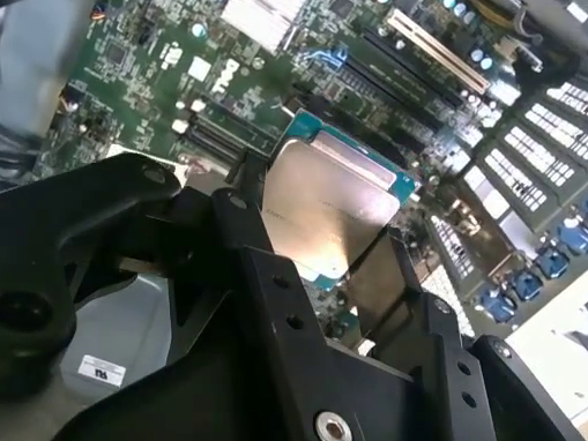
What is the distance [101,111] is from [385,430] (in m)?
0.33

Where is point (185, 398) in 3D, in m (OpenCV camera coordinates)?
(-0.016, 0.026, 0.066)

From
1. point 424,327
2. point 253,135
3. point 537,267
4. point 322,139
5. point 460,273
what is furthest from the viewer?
point 253,135

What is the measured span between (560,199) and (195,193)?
0.755ft

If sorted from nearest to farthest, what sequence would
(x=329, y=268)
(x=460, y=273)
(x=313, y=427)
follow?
1. (x=313, y=427)
2. (x=329, y=268)
3. (x=460, y=273)

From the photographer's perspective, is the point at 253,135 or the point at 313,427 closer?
the point at 313,427

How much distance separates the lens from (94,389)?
0.31 meters

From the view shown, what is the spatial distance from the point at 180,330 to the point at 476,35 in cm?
29.8

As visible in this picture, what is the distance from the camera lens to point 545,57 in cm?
28.6

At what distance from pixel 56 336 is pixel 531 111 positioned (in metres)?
0.34

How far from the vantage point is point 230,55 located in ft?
1.05

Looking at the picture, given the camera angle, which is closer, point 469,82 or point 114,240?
point 114,240

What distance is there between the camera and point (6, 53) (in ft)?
1.09

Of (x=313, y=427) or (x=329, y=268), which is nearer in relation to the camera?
(x=313, y=427)

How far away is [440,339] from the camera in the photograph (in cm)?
9.7

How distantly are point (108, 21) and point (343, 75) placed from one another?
0.16 meters

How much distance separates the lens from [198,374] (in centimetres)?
7.1

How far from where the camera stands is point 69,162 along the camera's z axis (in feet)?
1.18

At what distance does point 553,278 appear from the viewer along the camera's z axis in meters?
0.26

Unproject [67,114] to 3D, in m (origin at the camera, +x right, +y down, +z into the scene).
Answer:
(-0.168, -0.078, 0.341)

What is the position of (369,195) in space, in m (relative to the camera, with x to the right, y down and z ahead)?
(0.023, -0.008, 0.140)

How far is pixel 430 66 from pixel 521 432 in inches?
10.88

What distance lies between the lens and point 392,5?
0.30 m
